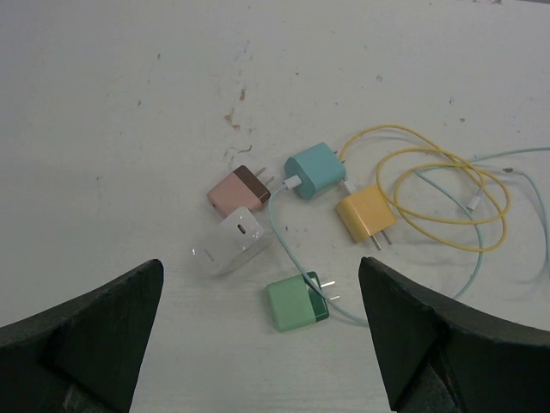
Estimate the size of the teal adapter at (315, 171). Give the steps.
Actual span ≈ 4.1 cm
Endpoints: (302, 151), (326, 188)
Apparent span = √((326 - 302)² + (188 - 151)²) = 44 px
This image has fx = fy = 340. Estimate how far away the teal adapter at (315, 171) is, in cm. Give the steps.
Distance from the camera = focal length × actual span / apparent span = 340 × 4.1 / 44 = 31.7 cm
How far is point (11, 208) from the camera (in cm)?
29.4
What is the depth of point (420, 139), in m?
0.370
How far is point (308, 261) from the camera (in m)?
0.311
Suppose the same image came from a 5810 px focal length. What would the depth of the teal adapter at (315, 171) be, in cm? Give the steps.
Distance from the camera = focal length × actual span / apparent span = 5810 × 4.1 / 44 = 541.4 cm
